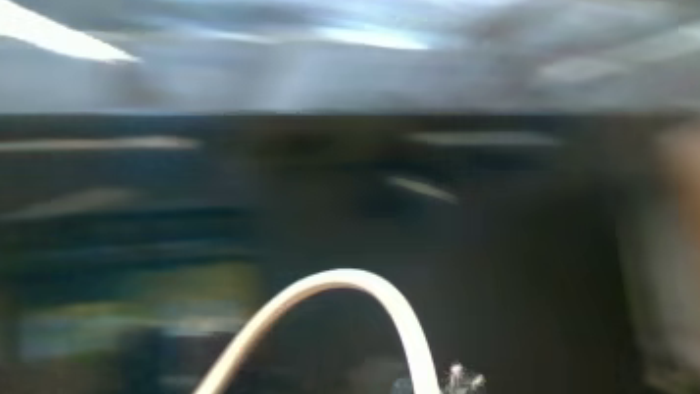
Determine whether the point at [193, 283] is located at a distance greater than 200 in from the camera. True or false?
False.
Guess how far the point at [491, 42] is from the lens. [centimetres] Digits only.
275.2
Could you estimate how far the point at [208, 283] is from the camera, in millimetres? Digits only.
2837
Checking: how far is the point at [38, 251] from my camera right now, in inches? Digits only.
111.2
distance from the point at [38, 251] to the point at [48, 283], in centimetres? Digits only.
14.4
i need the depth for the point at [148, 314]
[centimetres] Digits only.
277.2
